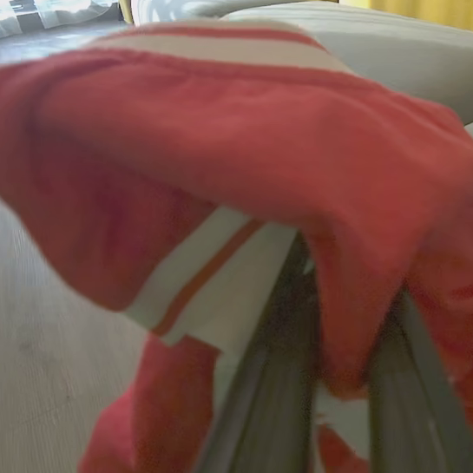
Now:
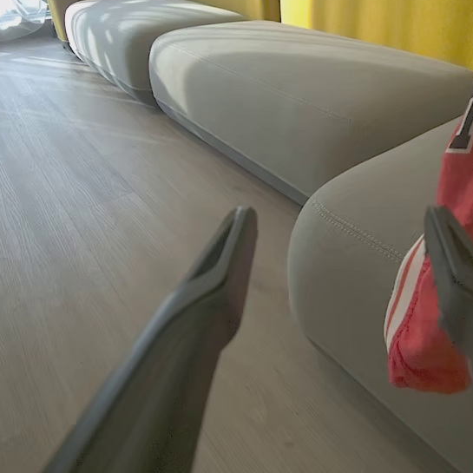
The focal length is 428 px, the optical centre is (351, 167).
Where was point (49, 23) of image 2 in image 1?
[115, 7]
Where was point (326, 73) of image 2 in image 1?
[388, 52]
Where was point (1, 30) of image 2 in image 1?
[72, 13]
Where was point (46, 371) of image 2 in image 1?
[118, 330]
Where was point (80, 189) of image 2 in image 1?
hidden
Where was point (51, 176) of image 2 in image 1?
hidden
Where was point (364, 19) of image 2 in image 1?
out of view
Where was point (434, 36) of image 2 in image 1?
out of view
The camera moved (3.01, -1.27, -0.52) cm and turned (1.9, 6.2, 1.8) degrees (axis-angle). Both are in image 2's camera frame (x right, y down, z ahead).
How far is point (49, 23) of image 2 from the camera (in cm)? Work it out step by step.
Same point in image 1: (115, 7)
Lens distortion: too large to triangulate
Depth by eye ≈ 296.7 cm
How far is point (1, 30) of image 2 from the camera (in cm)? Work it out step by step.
Same point in image 1: (72, 13)
Lens distortion: too large to triangulate
Depth by eye ≈ 277.5 cm
